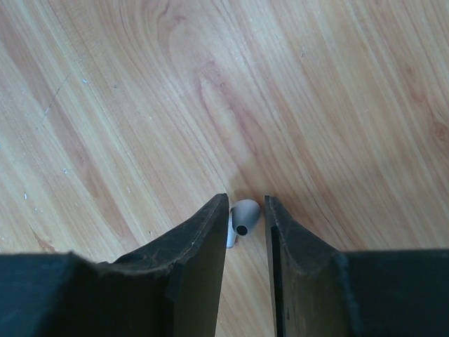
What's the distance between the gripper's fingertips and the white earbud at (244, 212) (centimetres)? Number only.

0.5

